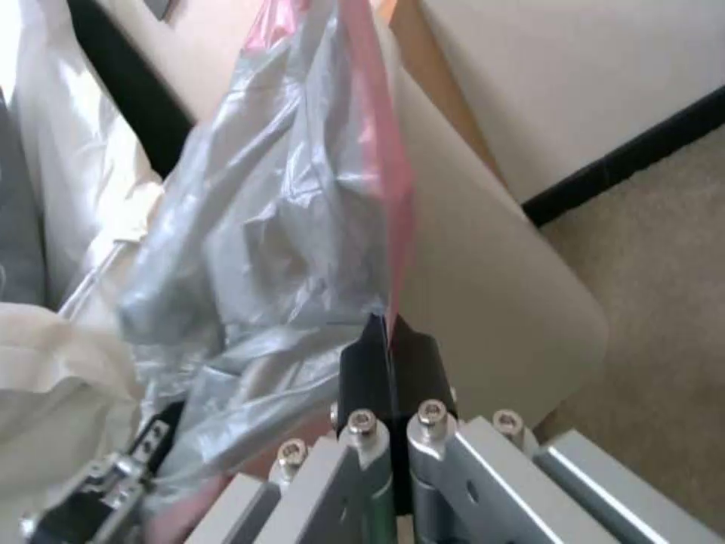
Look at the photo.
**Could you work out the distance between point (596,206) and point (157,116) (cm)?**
86.5 cm

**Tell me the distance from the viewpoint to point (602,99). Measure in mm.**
606 mm

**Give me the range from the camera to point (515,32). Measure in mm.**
582 mm

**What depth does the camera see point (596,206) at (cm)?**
68.0 cm

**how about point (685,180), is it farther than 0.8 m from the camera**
No

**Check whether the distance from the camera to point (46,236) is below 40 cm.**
No

